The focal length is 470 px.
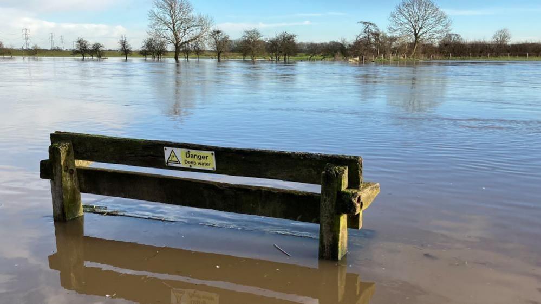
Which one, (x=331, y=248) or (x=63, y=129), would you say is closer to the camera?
(x=331, y=248)

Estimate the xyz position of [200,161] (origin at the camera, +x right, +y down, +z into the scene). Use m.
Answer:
(-0.66, 0.09, 4.39)

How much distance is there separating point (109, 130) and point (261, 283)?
786 centimetres

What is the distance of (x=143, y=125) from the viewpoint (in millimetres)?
11375

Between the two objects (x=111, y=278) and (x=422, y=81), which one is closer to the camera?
(x=111, y=278)

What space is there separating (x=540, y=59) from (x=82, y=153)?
82.0 meters

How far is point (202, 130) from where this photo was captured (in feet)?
35.7

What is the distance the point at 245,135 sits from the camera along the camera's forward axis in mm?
10125

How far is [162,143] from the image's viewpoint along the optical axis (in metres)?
4.54

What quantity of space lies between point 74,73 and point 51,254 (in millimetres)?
33457

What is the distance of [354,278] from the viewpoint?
382 cm

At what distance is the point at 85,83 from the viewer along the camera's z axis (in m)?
24.9

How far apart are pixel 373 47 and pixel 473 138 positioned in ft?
222

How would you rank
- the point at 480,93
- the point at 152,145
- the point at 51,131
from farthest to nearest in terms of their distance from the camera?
the point at 480,93 > the point at 51,131 > the point at 152,145

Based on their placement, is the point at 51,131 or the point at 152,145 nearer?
the point at 152,145

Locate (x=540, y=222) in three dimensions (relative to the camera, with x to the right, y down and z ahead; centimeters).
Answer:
(291, 77, 503)

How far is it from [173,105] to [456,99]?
1027cm

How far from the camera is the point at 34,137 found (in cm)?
968

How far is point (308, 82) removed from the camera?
2692 centimetres

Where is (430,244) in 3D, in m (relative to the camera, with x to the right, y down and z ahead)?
(1.55, 0.89, 4.50)

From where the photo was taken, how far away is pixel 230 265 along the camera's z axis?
158 inches

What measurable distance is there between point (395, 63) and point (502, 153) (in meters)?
56.2

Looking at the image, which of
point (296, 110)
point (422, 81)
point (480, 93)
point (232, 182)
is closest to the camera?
point (232, 182)
